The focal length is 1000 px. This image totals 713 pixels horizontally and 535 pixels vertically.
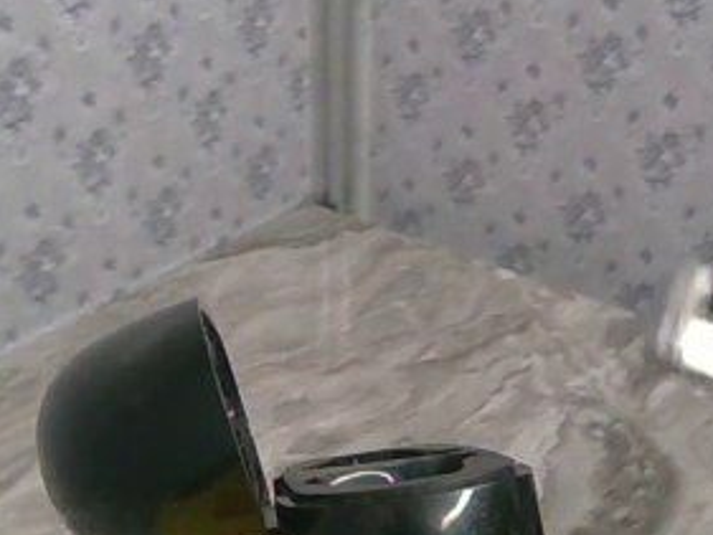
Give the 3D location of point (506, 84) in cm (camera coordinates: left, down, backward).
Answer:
(-12.4, -15.0, -81.5)

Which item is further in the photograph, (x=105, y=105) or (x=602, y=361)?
(x=105, y=105)

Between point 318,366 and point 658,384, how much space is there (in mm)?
228

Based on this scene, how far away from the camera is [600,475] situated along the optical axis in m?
0.573

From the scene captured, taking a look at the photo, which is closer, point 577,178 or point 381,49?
point 577,178

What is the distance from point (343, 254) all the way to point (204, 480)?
0.743 metres

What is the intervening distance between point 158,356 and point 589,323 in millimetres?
671

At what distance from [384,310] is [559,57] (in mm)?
245

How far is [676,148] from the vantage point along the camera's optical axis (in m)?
0.743

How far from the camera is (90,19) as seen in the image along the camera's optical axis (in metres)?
0.692

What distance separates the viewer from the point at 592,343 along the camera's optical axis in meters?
0.698

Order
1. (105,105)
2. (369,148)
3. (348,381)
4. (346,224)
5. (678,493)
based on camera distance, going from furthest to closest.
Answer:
(369,148), (346,224), (105,105), (348,381), (678,493)

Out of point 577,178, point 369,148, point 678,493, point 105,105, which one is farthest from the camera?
point 369,148

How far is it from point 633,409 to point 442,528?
0.589m

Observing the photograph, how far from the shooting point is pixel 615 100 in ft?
2.495

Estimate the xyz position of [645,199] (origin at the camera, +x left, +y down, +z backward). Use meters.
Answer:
(-0.228, -0.054, -0.773)

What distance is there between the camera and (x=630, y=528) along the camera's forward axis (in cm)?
53.3

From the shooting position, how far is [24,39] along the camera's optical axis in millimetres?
654

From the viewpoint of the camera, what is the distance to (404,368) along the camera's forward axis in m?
0.671

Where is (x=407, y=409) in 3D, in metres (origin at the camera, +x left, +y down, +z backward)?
(-0.033, 0.090, -0.629)

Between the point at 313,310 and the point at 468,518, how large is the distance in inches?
26.23

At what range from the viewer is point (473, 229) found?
889 millimetres

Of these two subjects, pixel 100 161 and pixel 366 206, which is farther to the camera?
pixel 366 206
